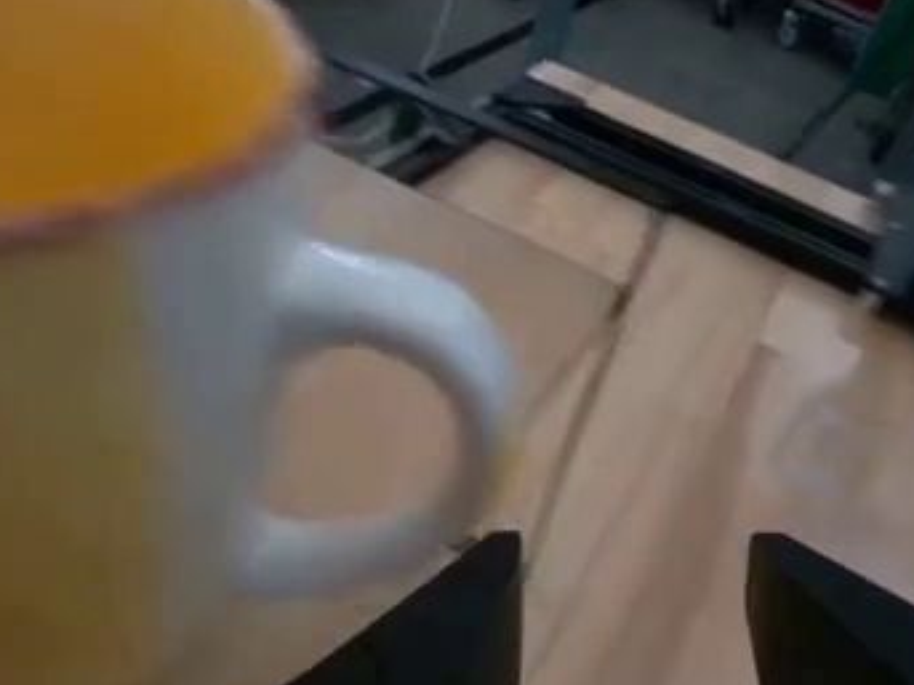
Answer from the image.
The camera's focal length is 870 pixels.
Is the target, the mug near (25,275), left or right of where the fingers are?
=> left
